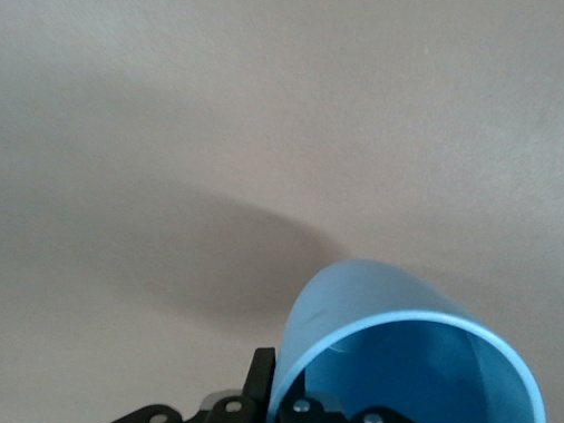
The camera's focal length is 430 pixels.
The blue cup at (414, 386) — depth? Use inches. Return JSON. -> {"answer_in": 7.0}
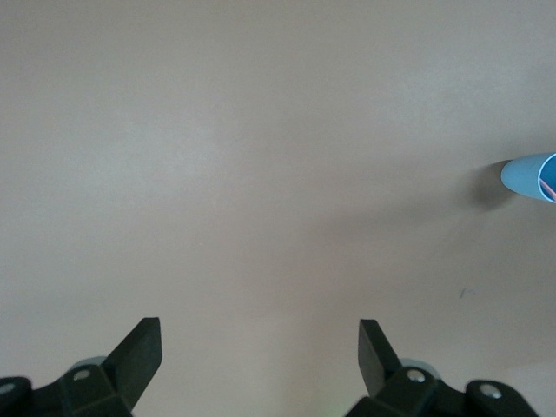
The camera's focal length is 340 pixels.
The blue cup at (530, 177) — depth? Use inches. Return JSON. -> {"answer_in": 20.2}
